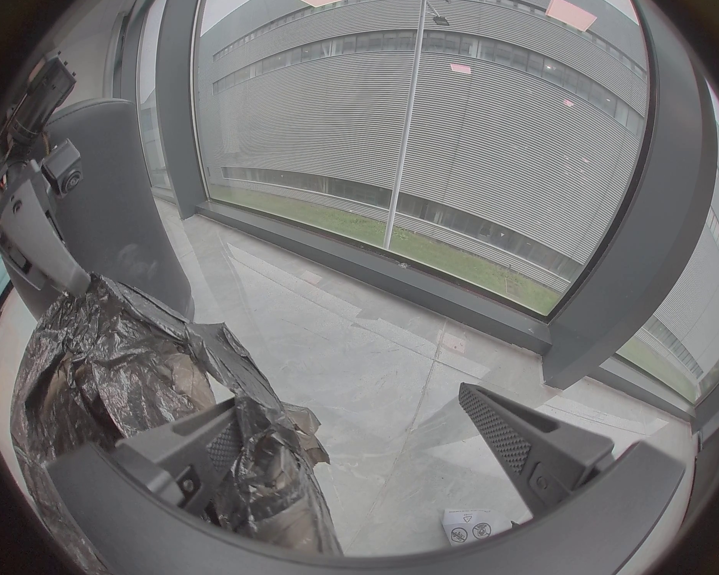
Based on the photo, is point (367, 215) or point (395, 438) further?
point (367, 215)

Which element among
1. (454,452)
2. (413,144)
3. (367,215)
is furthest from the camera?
(367,215)

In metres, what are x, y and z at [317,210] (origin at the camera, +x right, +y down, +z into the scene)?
(-0.126, -0.230, 0.572)

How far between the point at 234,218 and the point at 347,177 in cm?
48.0

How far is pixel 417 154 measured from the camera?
1.243ft

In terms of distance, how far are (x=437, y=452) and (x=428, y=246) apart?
43.2cm

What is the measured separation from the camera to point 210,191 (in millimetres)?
760

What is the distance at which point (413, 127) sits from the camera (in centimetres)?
35.1

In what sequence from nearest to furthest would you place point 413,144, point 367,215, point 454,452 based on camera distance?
1. point 454,452
2. point 413,144
3. point 367,215

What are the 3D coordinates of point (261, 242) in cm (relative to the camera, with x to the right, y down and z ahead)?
(-32.7, -15.1, 62.0)

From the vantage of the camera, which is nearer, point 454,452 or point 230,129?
point 454,452

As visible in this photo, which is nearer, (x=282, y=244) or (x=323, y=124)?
(x=323, y=124)

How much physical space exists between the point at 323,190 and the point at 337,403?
51.9 centimetres

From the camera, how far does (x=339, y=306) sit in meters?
0.45

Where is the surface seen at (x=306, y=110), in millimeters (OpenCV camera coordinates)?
(-139, -458, 401)

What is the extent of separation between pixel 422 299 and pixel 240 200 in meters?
0.78

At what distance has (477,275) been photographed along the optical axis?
1.487ft

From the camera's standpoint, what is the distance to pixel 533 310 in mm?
407

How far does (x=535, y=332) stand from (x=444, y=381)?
10.57 inches

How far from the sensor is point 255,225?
617 mm

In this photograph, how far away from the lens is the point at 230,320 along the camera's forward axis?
1.253 ft

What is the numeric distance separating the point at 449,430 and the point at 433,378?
96 mm

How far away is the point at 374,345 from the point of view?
0.38 meters
